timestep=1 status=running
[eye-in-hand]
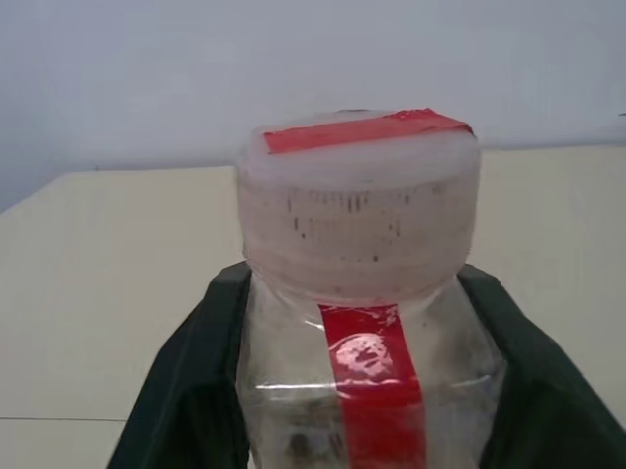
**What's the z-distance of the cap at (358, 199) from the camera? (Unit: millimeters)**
56 mm

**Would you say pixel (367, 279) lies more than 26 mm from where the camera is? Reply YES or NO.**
YES

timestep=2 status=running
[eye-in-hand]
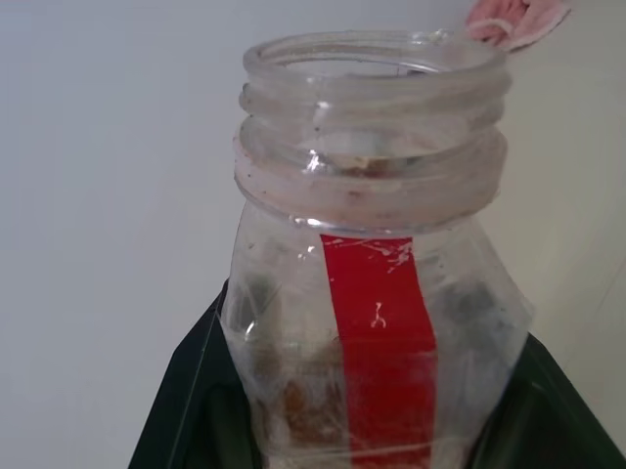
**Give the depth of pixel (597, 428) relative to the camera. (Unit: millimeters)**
59 mm

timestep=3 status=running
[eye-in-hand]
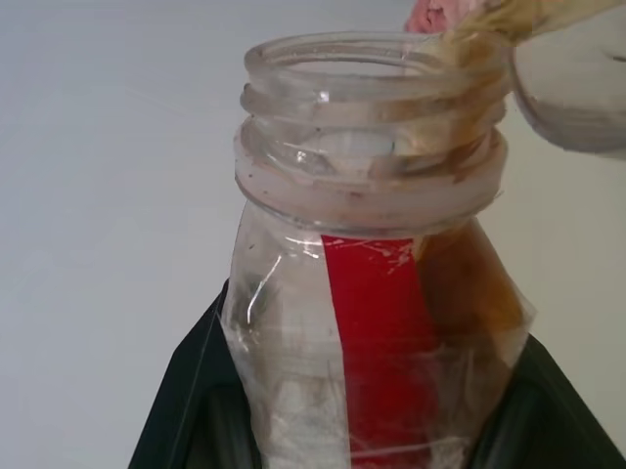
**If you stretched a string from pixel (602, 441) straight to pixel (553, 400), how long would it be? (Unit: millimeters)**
9 mm

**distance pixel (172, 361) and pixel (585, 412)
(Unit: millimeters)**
69 mm

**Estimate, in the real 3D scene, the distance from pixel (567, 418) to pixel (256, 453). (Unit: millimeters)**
50 mm

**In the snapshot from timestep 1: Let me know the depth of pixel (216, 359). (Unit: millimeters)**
61 mm

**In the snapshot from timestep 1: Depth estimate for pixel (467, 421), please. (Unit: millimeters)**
63 mm

